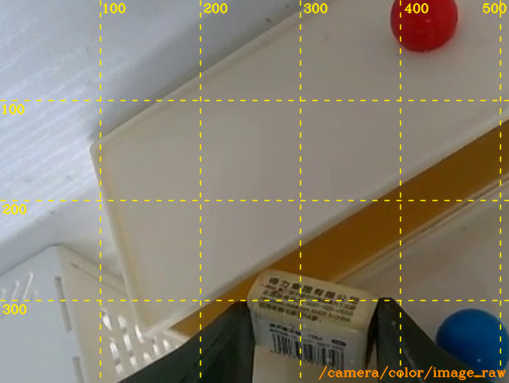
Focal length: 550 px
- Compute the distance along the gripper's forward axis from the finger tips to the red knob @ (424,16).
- Around 62 mm.
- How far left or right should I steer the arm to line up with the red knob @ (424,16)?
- 30 mm right.
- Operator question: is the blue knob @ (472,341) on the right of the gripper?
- Yep.
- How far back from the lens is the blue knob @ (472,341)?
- Around 139 mm.
